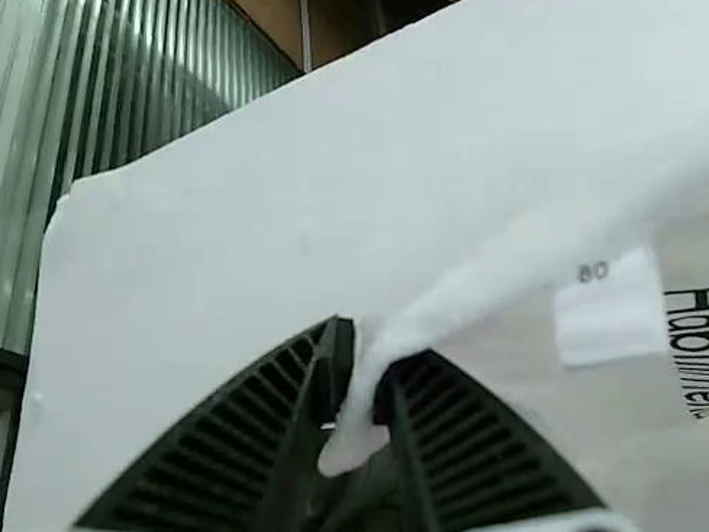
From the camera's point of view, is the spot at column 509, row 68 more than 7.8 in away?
yes
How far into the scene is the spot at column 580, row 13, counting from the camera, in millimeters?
474
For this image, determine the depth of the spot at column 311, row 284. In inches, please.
19.4
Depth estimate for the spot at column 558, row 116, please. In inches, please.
17.6
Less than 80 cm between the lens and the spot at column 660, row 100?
yes
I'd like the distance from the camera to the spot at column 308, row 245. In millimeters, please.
513
